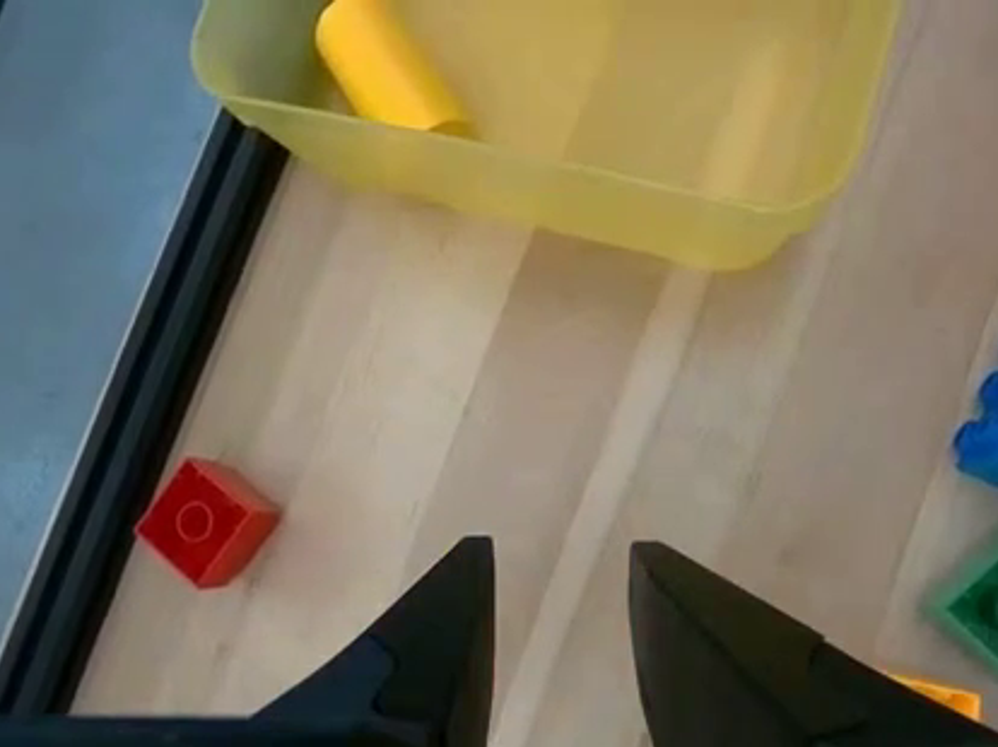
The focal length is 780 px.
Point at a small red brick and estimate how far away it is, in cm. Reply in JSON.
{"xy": [208, 521], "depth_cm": 25.7}
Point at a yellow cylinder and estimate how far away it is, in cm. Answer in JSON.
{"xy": [391, 83], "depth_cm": 25.1}
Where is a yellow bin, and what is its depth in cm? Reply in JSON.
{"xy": [668, 112], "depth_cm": 26.1}
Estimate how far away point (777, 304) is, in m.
0.245
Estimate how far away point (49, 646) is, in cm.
27.8
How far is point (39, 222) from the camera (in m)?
1.340
